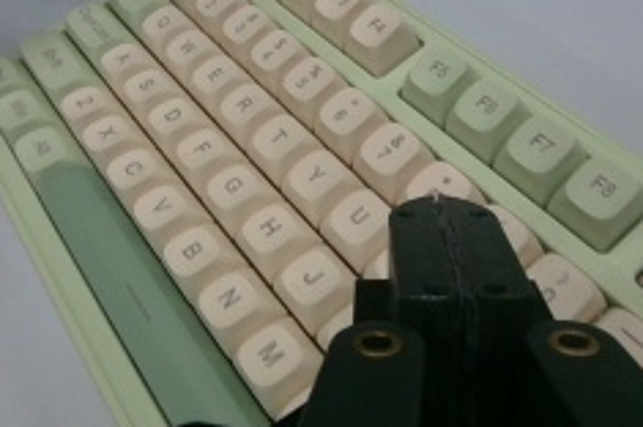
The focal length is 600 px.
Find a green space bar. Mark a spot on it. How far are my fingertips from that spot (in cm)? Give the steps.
Where the fingertips would meet: pixel (431, 242), depth ≈ 11.2 cm
Green space bar: pixel (198, 390), depth ≈ 13.6 cm
Forward = object depth − fingertip depth = 13.6 − 11.2 = 2.4 cm
Right of the fingertips ≈ -5.1 cm
Down from the fingertips ≈ 3.5 cm
Straight-line distance = √(forward² + right² + down²) = √(2.4² + (-5.1)² + 3.5²) = 6.6 cm
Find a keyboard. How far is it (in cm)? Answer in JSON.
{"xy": [209, 127], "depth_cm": 18.1}
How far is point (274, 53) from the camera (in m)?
0.187
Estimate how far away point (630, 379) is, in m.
0.064
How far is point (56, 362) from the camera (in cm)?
17.5
